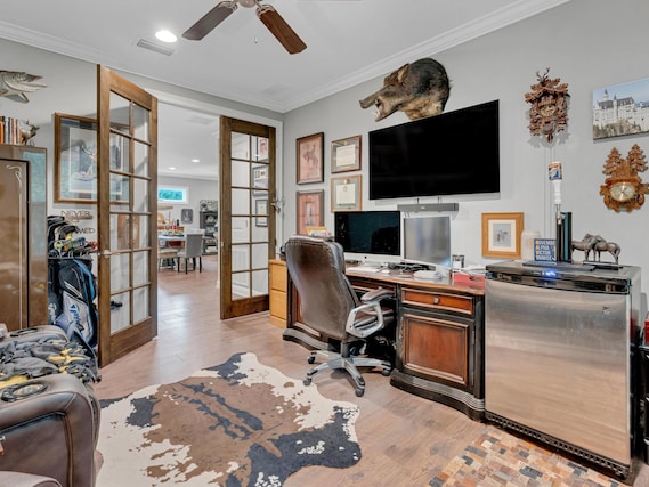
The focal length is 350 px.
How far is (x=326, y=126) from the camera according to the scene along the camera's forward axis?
13.4 ft

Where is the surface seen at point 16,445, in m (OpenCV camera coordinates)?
(-0.90, 0.59, 0.97)

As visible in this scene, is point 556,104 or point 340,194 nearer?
point 556,104

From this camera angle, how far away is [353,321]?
2.35 metres

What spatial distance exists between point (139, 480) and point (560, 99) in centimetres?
331

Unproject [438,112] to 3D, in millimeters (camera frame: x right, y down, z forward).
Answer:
(988, -1142, 3051)

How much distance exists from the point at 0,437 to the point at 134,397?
1489 millimetres

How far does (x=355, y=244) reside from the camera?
11.9 feet

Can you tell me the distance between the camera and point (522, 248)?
2374 millimetres

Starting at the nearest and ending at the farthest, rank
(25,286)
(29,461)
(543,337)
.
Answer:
(29,461) → (543,337) → (25,286)

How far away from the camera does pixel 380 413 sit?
219 cm

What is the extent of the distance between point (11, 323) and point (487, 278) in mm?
3055

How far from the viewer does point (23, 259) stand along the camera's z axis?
2226 mm

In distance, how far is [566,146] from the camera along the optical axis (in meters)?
2.41

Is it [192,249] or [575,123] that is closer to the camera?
[575,123]

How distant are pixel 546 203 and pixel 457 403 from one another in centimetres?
150

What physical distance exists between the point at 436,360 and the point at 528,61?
225 centimetres

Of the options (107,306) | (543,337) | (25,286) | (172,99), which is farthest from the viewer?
(172,99)

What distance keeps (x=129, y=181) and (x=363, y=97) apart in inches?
98.2

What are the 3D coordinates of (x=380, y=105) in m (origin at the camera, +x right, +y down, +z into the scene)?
(0.55, -1.38, 3.48)

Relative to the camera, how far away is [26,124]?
104 inches

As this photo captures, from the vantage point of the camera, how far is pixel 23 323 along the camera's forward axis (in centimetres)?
223

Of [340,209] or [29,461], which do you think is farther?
[340,209]
